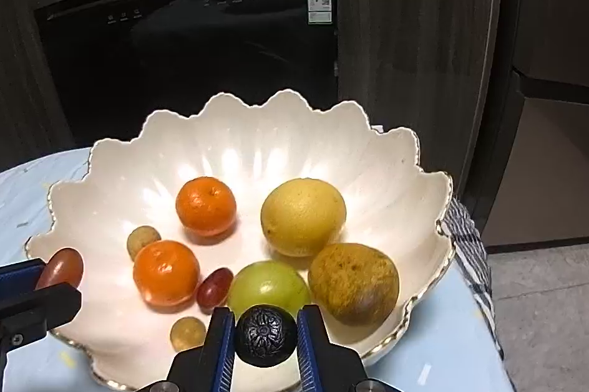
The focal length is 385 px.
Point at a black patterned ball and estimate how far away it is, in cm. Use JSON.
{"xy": [265, 335], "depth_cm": 11.8}
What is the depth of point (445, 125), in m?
0.77
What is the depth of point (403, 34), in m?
0.64
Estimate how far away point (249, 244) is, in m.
0.29
